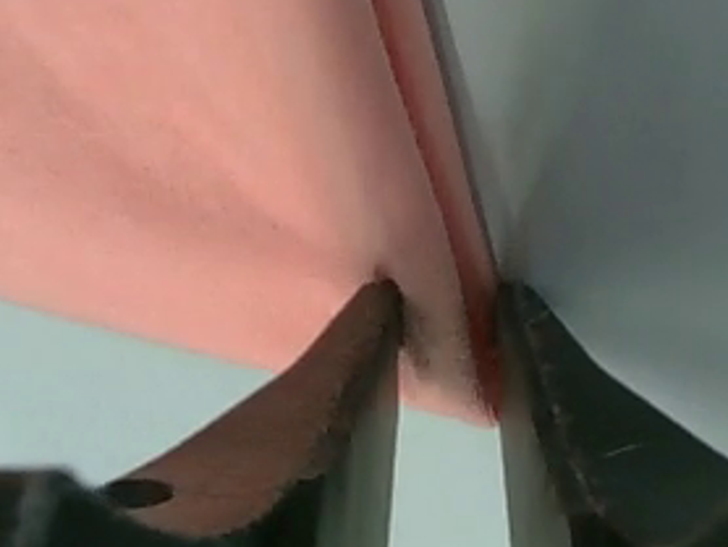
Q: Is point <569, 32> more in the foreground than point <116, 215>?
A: Yes
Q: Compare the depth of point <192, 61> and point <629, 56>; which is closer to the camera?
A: point <629, 56>
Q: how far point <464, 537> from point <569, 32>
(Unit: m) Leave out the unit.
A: 0.124
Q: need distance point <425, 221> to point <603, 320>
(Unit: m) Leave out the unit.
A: 0.029
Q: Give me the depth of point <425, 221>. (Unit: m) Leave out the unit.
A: 0.133
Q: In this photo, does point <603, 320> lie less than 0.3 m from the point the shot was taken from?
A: Yes
